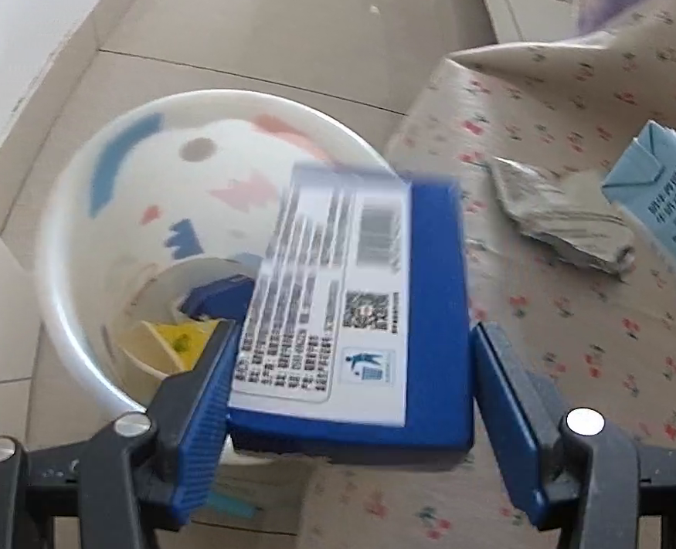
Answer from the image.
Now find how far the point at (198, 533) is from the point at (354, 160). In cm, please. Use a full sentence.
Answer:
From the point at (354, 160) to the point at (198, 533) it is 38.4 centimeters.
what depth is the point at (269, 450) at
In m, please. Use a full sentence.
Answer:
From where the picture was taken, the point at (269, 450) is about 0.107 meters away.
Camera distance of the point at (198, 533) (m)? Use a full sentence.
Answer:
The camera is separated from the point at (198, 533) by 0.406 meters.
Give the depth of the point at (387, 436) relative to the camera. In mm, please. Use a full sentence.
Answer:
The estimated depth of the point at (387, 436) from the camera is 102 millimeters.
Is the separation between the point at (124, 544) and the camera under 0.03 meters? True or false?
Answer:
False
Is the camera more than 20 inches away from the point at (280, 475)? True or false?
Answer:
False
